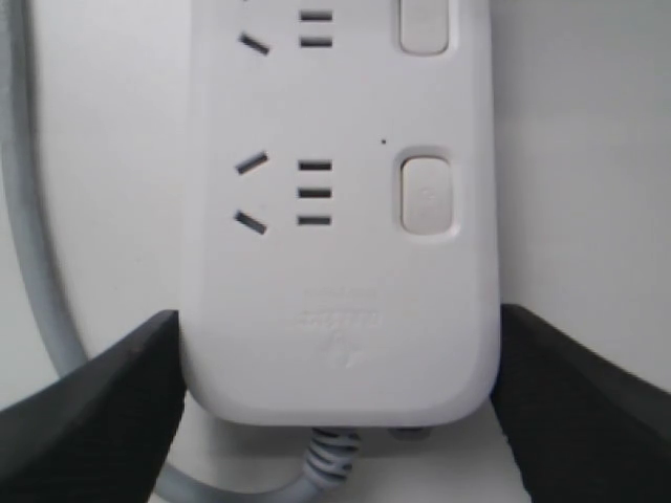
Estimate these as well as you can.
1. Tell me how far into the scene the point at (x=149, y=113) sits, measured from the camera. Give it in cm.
14.5
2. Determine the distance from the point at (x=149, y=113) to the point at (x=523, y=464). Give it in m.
0.127
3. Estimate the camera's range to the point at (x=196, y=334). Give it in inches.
4.3
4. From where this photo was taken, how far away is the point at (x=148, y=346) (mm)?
100
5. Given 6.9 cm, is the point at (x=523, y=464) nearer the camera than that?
No
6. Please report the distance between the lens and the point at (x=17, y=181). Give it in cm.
14.0
